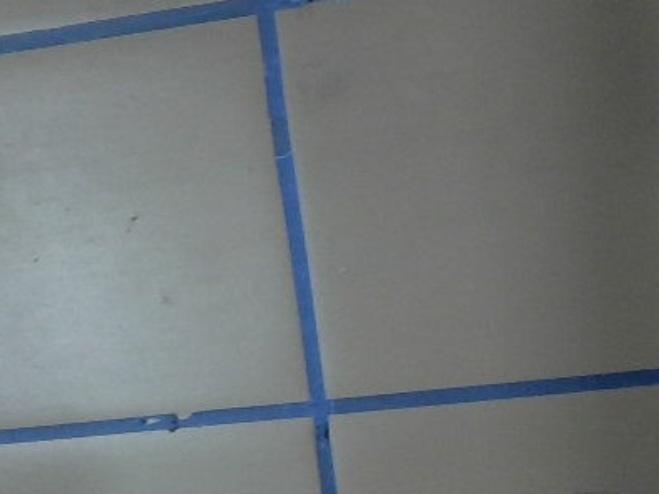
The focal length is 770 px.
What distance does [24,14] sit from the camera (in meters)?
0.429

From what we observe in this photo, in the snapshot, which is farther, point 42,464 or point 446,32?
point 42,464

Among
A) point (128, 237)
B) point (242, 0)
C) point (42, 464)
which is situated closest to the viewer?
point (242, 0)

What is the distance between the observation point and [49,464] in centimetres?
49.1

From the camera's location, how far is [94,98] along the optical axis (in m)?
0.439

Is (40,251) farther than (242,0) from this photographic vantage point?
Yes

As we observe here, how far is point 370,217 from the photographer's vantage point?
45.0cm

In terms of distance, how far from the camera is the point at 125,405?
48.0 cm

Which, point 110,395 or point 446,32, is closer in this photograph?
point 446,32

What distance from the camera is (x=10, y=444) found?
48.8cm

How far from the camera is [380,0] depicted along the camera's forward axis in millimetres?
424

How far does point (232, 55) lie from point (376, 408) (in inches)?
8.92

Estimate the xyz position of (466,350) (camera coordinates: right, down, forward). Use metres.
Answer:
(0.081, 0.061, 0.466)

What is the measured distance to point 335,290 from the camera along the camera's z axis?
0.460 meters

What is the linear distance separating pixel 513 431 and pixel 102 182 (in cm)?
28.8

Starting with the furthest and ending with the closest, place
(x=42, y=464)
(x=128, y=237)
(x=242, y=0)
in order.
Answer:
1. (x=42, y=464)
2. (x=128, y=237)
3. (x=242, y=0)

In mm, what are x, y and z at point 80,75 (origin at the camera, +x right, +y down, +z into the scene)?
(-143, -99, 436)

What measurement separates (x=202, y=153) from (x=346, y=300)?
0.397ft

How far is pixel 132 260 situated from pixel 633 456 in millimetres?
322

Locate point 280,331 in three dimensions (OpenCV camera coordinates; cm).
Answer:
(-3.0, 5.1, 46.7)

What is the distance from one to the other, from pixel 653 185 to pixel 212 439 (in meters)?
0.299

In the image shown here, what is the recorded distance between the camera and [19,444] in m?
0.488

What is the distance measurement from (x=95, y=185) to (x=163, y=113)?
2.35 inches
